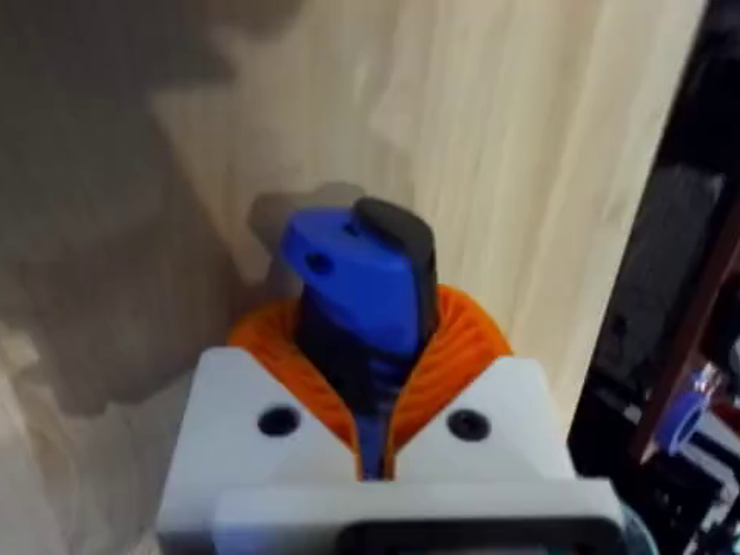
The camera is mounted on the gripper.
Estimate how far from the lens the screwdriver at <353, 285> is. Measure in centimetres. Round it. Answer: 16 centimetres
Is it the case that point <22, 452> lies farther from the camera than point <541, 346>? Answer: no
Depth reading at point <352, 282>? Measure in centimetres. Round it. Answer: 16 centimetres
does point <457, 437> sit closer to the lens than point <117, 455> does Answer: yes
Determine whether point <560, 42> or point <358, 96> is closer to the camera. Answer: point <358, 96>
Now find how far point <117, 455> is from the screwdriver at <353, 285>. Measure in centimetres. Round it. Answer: 9 centimetres
